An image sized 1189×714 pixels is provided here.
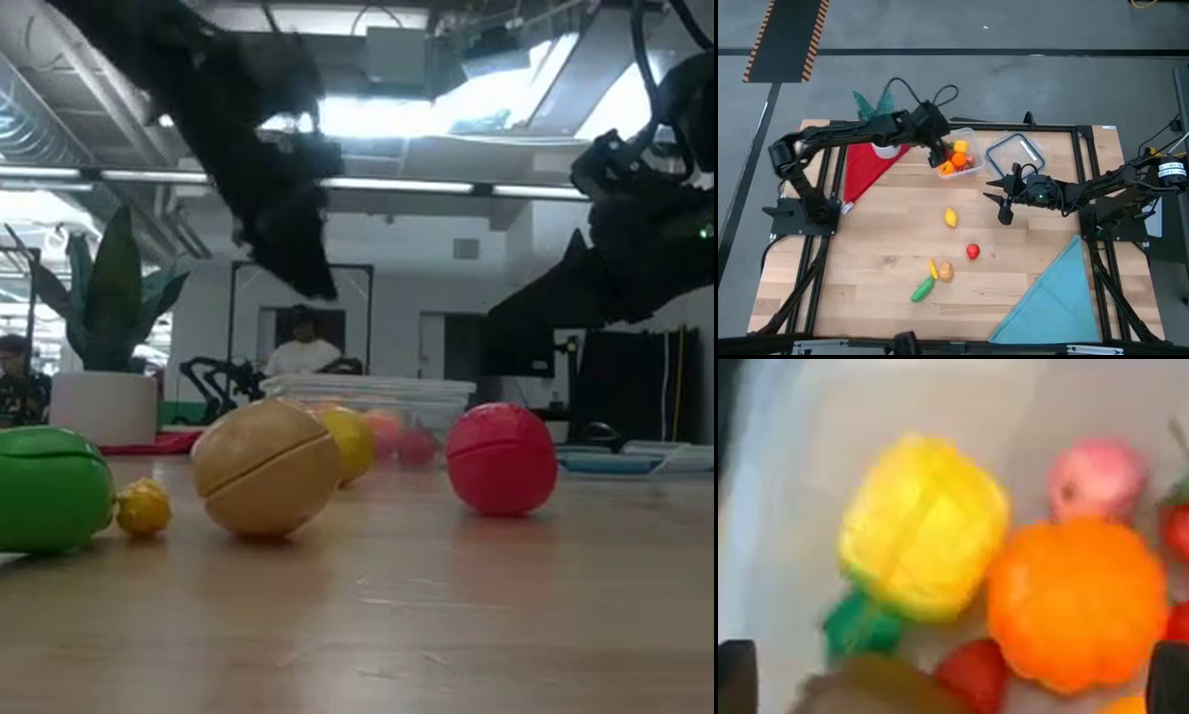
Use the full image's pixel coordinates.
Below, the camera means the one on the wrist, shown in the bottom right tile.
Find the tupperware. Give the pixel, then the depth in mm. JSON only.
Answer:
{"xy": [1085, 384], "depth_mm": 282}

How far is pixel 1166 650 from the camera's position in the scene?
0.337 feet

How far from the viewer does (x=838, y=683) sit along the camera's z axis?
0.664ft

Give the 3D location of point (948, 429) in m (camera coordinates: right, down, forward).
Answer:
(-0.002, -0.039, 0.283)

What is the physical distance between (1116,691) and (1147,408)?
100 millimetres

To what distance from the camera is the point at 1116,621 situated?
0.714 ft

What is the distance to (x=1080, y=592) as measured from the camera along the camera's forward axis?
0.218 meters

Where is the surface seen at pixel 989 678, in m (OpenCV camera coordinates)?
(0.010, 0.042, 0.231)

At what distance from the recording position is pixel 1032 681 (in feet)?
0.812

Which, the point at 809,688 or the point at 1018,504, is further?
the point at 1018,504

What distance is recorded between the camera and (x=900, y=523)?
0.740ft

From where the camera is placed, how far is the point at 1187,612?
9.07 inches

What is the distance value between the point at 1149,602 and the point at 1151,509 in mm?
51

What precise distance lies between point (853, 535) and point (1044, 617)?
6.1 centimetres

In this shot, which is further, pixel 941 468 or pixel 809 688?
pixel 941 468

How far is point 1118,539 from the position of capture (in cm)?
22.7

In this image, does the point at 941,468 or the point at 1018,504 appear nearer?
the point at 941,468
